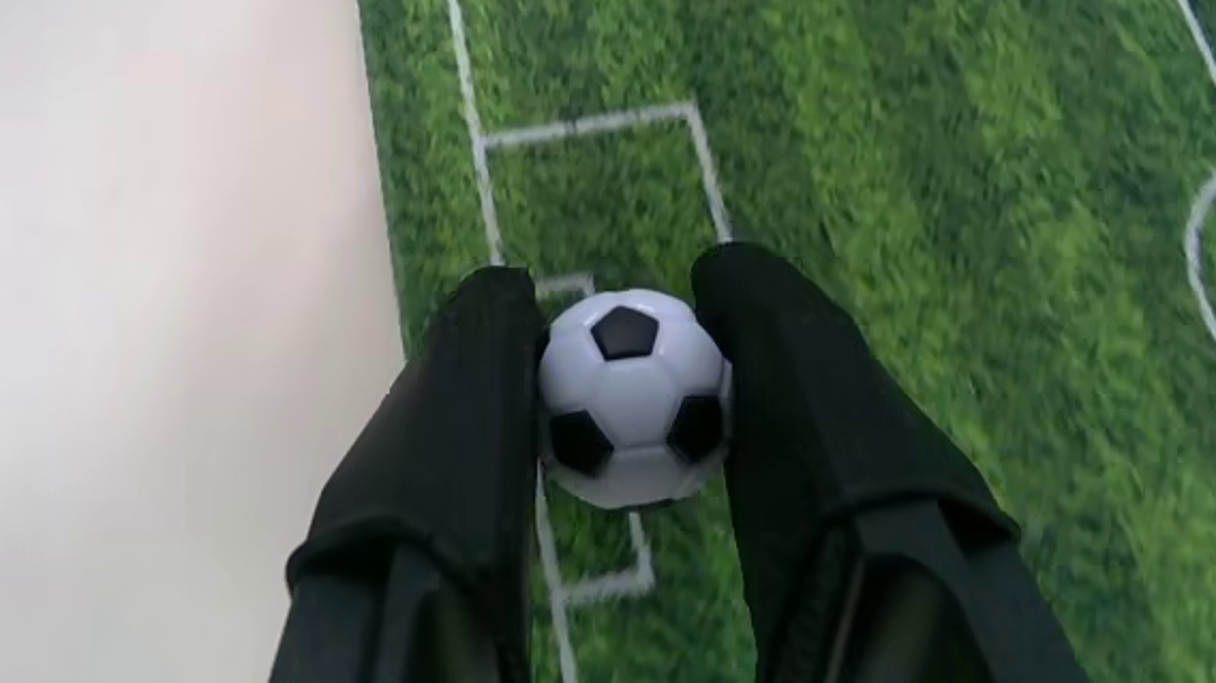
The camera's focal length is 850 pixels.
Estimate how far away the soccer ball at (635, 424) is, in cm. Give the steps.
True size ≈ 2.2 cm
Edge pixels: (635, 290), (635, 508)
Size in pixels = 508 - 290 = 218 px
Distance from the camera = focal length * true size / size in pixels = 850 * 2.2 / 218 = 8.6 cm
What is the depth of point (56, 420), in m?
0.11
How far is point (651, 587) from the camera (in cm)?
10.2
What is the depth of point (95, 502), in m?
0.11
